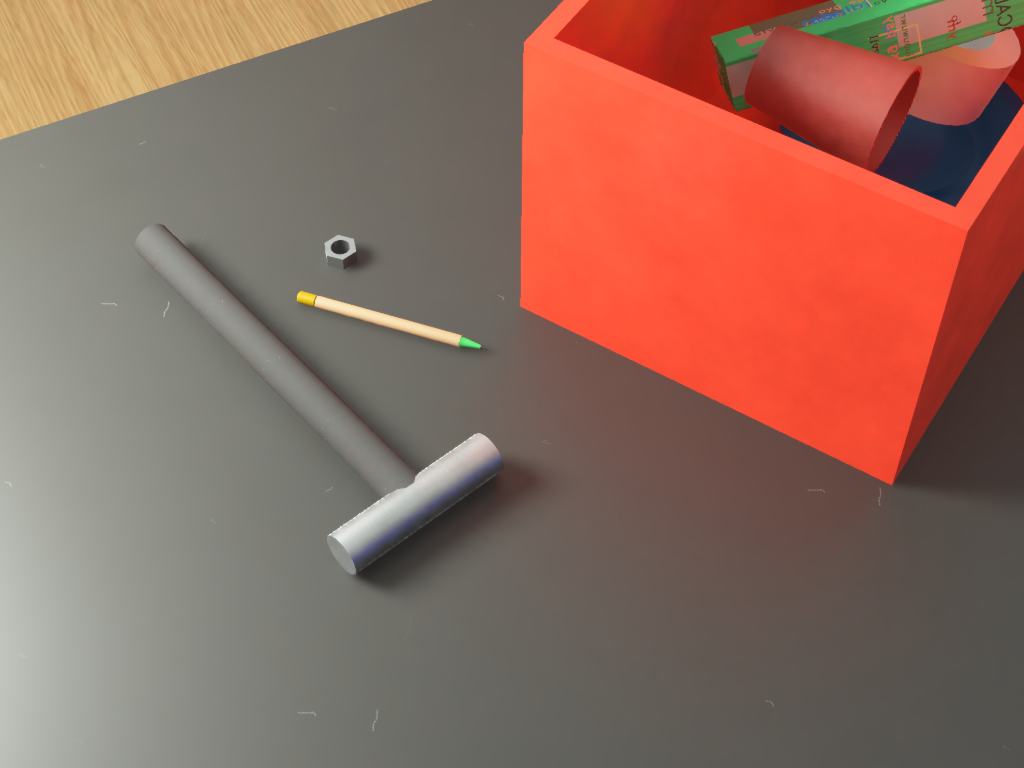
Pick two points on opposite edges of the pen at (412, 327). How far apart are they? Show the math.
Real span ~ 12.8 cm
Edges: (297, 296), (487, 348)
Span in pixels = sqrt((487 - 297)**2 + (348 - 296)**2) = 197 px
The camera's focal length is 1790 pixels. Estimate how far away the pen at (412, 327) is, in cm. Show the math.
Distance = focal length * real span / span in pixels = 1790 * 12.8 / 197 = 116.3 cm
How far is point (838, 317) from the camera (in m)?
0.986
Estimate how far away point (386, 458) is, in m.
1.042
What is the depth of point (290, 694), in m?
0.975
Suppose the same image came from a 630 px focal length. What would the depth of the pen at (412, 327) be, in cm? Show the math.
Distance = focal length * real span / span in pixels = 630 * 12.8 / 197 = 40.9 cm
